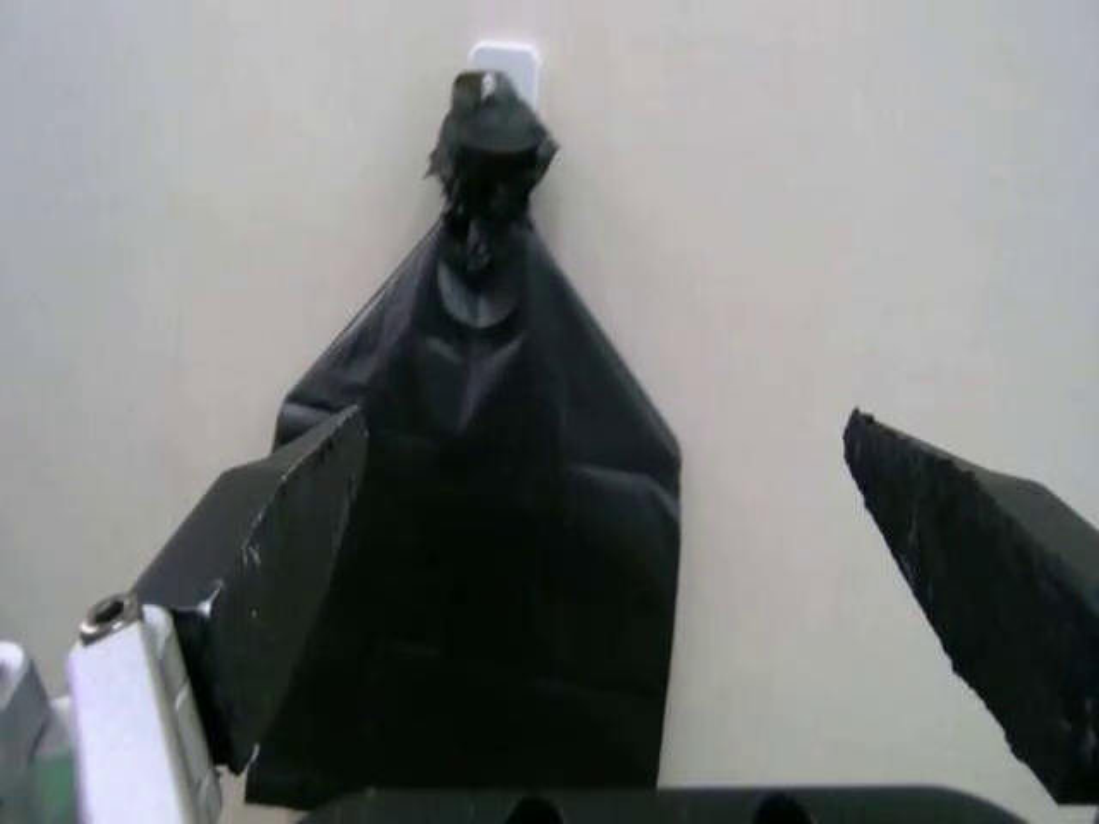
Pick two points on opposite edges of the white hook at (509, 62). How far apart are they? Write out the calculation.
Actual size: about 4.8 cm
Opposite edges: (478, 43), (540, 81)
Size in the image = sqrt((540 - 478)^2 + (81 - 43)^2) = 73 px
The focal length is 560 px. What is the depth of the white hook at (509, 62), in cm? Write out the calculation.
Depth = focal length * actual size / size in the image = 560 * 4.8 / 73 = 36.8 cm
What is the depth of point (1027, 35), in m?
0.33
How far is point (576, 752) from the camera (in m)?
0.39
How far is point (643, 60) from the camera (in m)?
0.37
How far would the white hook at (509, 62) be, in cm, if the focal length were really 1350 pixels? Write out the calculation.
Depth = focal length * actual size / size in the image = 1350 * 4.8 / 73 = 88.8 cm
